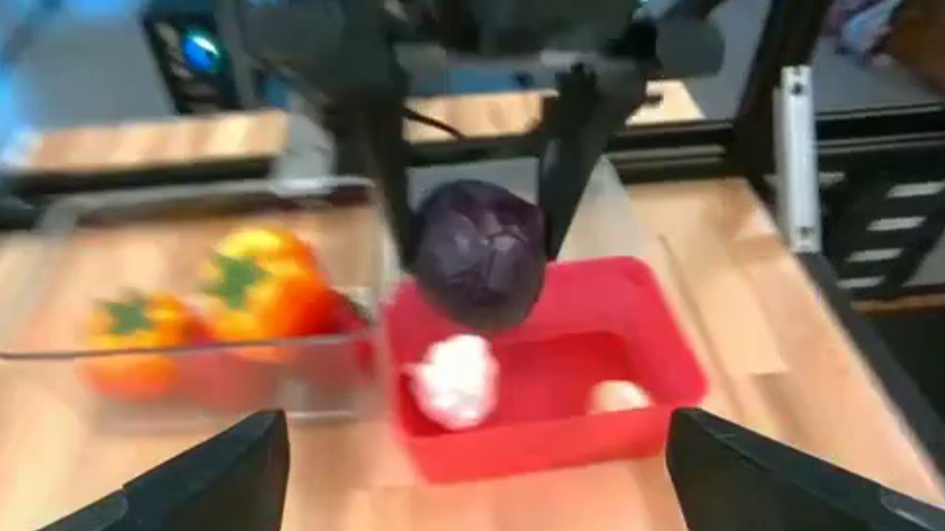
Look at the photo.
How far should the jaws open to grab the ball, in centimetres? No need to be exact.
5 centimeters
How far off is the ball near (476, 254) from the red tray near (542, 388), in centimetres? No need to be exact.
22 centimeters
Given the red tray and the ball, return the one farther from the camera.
the red tray
